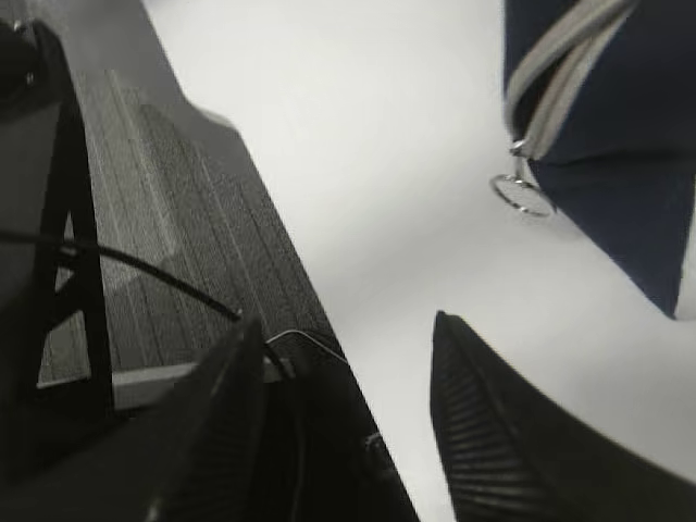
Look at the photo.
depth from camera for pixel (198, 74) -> That's 40.9 cm.
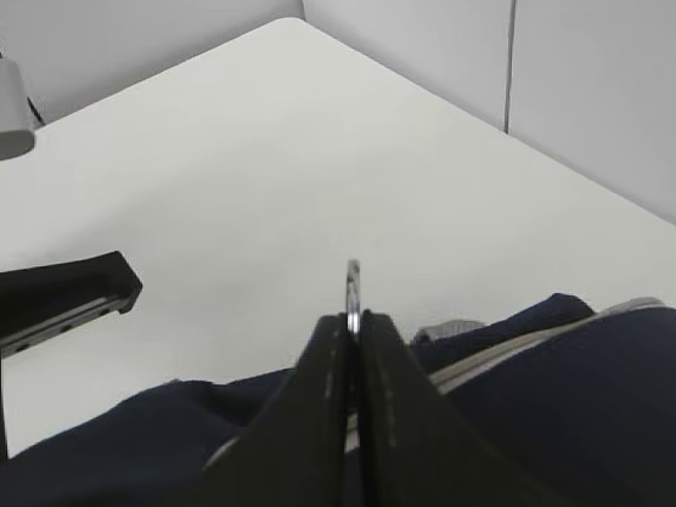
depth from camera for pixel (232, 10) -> That's 85.6 cm.
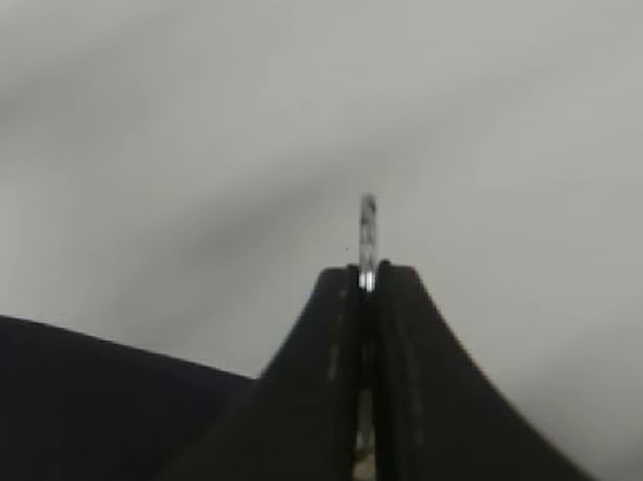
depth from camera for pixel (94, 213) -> That's 42.3 cm.
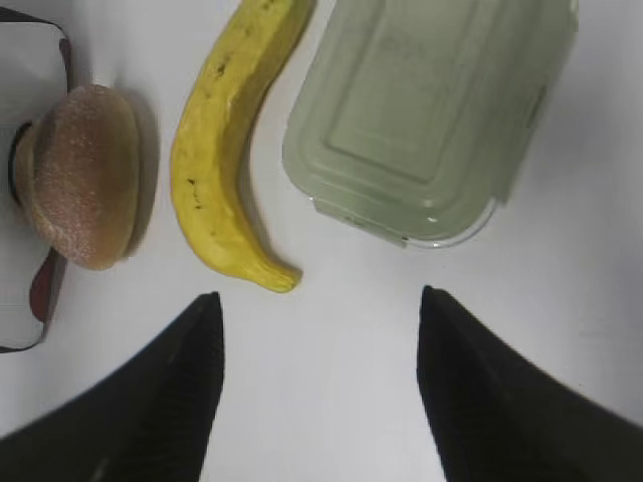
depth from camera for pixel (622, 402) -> That's 22.7 cm.
